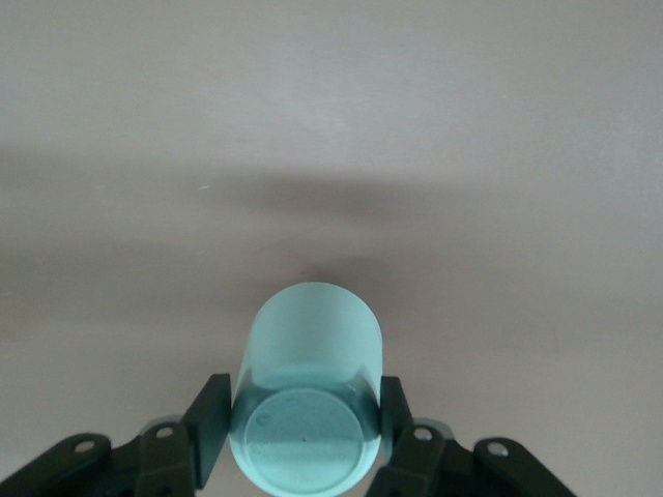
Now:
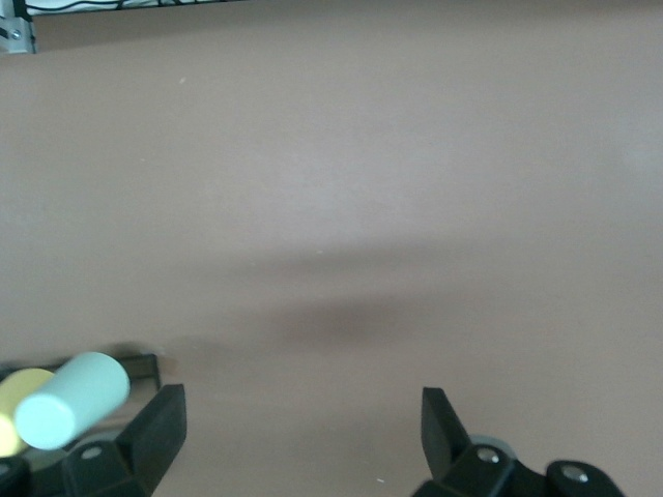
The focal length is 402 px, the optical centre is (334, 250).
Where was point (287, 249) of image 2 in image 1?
[150, 174]
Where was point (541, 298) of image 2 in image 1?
[507, 312]
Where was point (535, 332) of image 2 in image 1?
[487, 355]
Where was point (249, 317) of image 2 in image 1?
[84, 265]
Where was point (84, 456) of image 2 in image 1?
on the gripper
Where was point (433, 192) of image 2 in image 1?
[387, 127]
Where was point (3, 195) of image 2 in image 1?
out of view
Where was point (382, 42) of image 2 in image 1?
out of view
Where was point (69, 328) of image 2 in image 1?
out of view
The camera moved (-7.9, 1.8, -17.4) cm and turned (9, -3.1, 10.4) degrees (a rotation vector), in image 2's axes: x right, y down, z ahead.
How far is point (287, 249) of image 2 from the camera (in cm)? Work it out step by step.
Match in image 1: (150, 174)
Lens distortion: small
Without the rotation = (150, 174) rotated by (-9, 3.1, -10.4) degrees = (173, 270)
Shift in x = 173 − 287 = -114 px
Pixels from centre = 173 − 334 = -161 px
Depth = (focal length × move right − pixels from centre × move ahead) ÷ shift = (402 × (-7.9) − (-161) × (-17.4)) ÷ (-114) = (-3175.8 − 2801.4) ÷ (-114) = -5977.2 ÷ (-114) = 52.4 cm
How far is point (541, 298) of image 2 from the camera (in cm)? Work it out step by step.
Match in image 1: (507, 312)
Lens distortion: small
Without the rotation = (507, 312) rotated by (-9, 3.1, -10.4) degrees = (554, 344)
Shift in y = 344 − 298 = 46 px
Pixels from centre = 344 − 250 = 94 px
Depth = (focal length × move down − pixels from centre × move ahead) ÷ shift = (402 × 1.8 − 94 × (-17.4)) ÷ 46 = (723.6 − (-1635.6)) ÷ 46 = 2359.2 ÷ 46 = 51.3 cm
